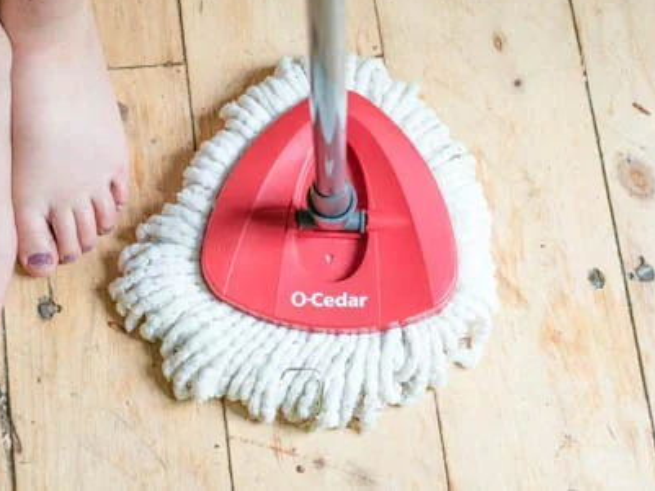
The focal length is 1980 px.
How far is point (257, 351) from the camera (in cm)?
134.2
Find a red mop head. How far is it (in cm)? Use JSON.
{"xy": [316, 281], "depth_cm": 134.5}
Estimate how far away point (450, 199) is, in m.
1.377
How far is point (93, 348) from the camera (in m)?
1.385
